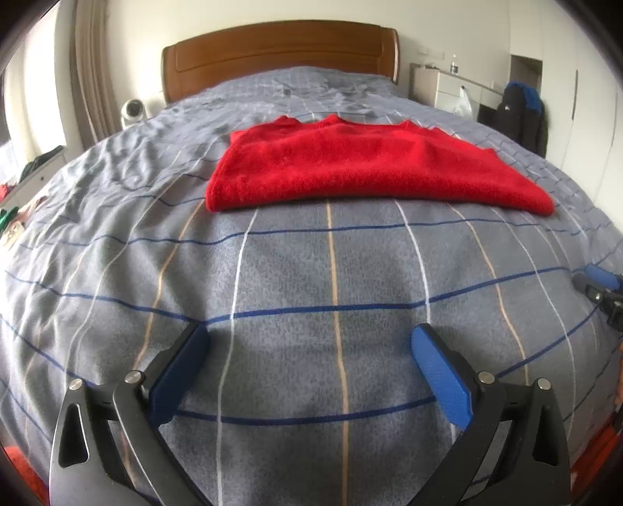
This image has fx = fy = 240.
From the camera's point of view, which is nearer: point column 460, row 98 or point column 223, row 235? Point column 223, row 235.
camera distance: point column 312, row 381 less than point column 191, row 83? yes
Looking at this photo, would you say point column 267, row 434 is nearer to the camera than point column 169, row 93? yes
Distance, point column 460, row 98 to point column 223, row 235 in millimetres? About 1795mm.
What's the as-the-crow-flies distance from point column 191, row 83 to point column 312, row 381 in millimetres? Straight line: 1970mm.
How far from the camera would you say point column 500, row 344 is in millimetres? It's 82mm away.
